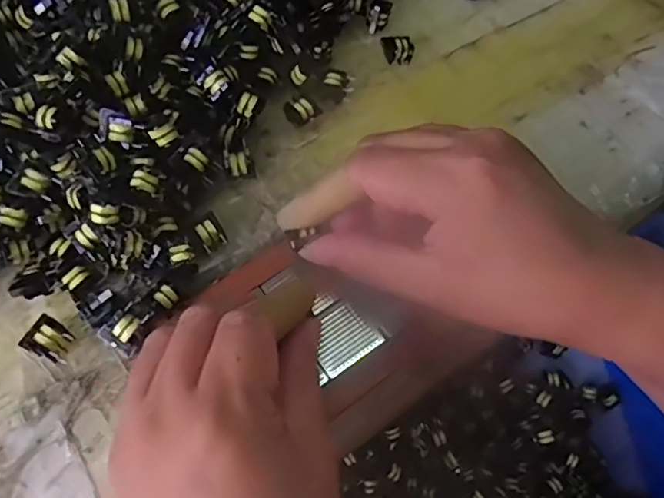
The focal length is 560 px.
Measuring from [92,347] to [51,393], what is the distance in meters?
0.022

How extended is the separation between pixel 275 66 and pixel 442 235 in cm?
13.8

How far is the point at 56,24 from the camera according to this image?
24.1 cm

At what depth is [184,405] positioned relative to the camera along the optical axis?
15.7cm

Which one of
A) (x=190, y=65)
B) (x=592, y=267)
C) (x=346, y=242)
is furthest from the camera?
(x=190, y=65)

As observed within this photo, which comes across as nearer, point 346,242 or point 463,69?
point 346,242

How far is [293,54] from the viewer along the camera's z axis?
11.02 inches

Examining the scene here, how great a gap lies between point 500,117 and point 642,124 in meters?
0.080

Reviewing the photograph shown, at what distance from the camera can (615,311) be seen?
20.1 centimetres

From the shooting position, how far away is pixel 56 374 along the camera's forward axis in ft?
0.726

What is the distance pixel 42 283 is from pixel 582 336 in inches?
8.21

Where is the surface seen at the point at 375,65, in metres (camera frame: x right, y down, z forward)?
(0.023, -0.098, 0.302)

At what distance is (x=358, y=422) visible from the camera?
0.866 ft

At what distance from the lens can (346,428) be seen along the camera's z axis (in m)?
0.262

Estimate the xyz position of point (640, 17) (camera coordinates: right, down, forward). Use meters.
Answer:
(0.185, -0.139, 0.338)

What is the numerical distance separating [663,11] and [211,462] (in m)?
0.368

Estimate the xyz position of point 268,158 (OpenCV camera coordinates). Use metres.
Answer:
(-0.030, -0.043, 0.269)

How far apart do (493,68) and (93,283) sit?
0.230 metres

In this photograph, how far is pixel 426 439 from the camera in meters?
0.322

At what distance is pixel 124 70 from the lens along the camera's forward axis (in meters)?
0.238

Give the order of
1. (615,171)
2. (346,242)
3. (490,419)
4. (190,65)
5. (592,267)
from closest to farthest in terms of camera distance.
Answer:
(592,267) → (346,242) → (190,65) → (615,171) → (490,419)

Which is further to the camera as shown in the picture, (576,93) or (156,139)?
(576,93)

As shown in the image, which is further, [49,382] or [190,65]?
[190,65]
